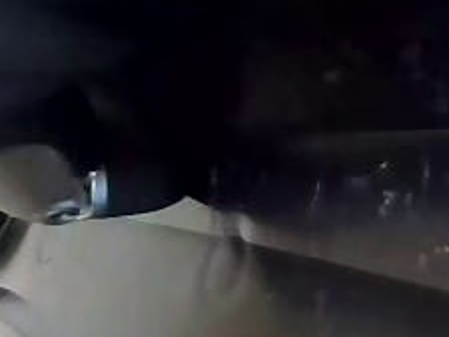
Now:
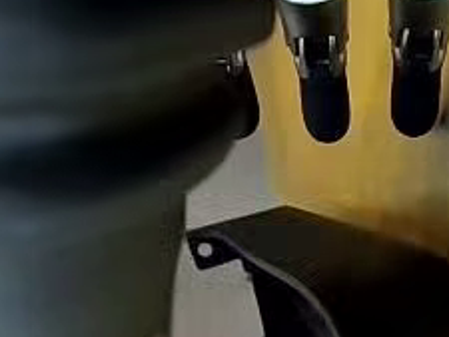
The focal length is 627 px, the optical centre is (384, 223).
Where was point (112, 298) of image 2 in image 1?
on the gripper
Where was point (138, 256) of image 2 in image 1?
on the gripper
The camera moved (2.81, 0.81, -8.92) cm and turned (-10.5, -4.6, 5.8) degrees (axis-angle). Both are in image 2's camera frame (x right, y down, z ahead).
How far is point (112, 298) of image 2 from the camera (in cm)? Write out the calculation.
In image 1: it moves with the camera, so can't triangulate
Depth: about 6.6 cm
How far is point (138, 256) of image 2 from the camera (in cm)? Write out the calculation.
In image 1: it moves with the camera, so can't triangulate
Depth: about 6.4 cm
